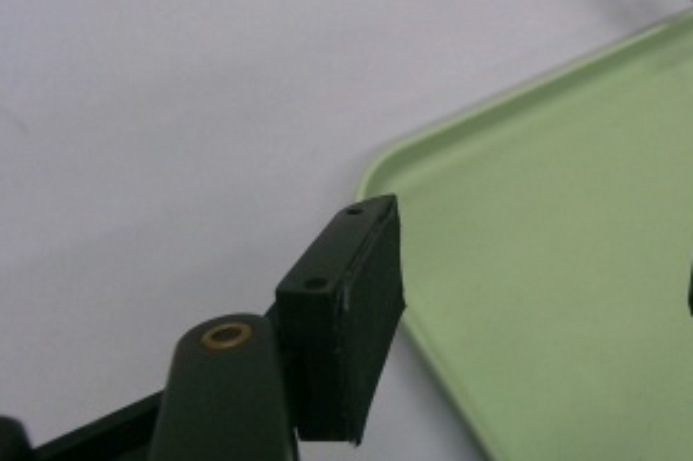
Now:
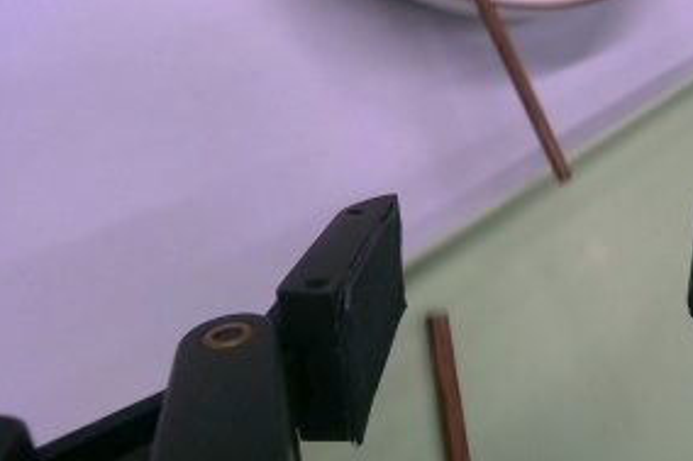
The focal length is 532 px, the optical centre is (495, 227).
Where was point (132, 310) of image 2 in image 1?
[406, 81]
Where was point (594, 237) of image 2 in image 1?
[688, 80]
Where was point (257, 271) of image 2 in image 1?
[475, 71]
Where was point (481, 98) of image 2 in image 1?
out of view
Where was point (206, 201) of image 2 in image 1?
[440, 27]
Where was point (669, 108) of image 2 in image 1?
out of view
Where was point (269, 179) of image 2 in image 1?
[476, 20]
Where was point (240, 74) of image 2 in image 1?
out of view
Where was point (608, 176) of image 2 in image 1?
out of view
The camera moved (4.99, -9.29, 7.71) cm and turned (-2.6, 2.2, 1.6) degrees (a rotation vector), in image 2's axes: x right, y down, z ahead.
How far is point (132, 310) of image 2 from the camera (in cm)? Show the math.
Match in image 1: (406, 81)
Lens distortion: small
Corrected for the turn = (406, 81) rotated by (2.6, -2.2, -1.6) degrees = (379, 56)
Shift in y = 56 − 310 = -254 px
Pixels from centre = 56 − 227 = -171 px
Depth = (focal length × move down − pixels from centre × move ahead) / shift = (532 × (-9.29) − (-171) × 7.71) / (-254) = (-4942.28 − (-1318.41)) / (-254) = -3623.87 / (-254) = 14.3 cm
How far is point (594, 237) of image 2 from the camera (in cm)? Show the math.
Match in image 1: (688, 80)
Lens distortion: small
Corrected for the turn = (688, 80) rotated by (2.6, -2.2, -1.6) degrees = (663, 51)
Shift in y = 51 − 237 = -186 px
Pixels from centre = 51 − 227 = -176 px
Depth = (focal length × move down − pixels from centre × move ahead) / shift = (532 × (-9.29) − (-176) × 7.71) / (-186) = (-4942.28 − (-1356.96)) / (-186) = -3585.32 / (-186) = 19.3 cm
